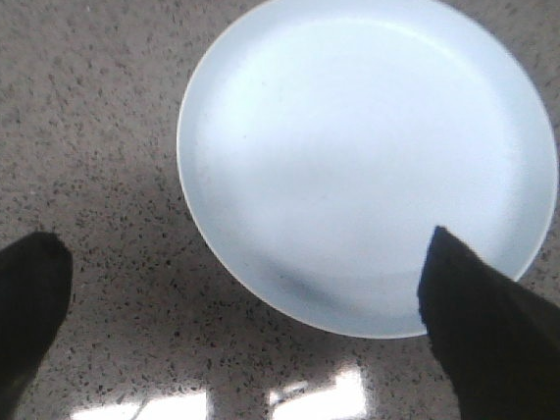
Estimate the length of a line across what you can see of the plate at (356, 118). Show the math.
Physical size ~ 18.6 cm
Edge pixels: (209, 246), (519, 65)
Size in pixels = sqrt((519 - 209)**2 + (246 - 65)**2) = 359 px
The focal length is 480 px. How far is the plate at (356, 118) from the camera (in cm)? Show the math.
Depth = focal length * physical size / size in pixels = 480 * 18.6 / 359 = 24.9 cm
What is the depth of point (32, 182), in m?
0.24
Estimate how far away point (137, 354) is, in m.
0.22
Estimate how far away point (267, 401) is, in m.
0.21
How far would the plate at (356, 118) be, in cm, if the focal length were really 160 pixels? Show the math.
Depth = focal length * physical size / size in pixels = 160 * 18.6 / 359 = 8.3 cm
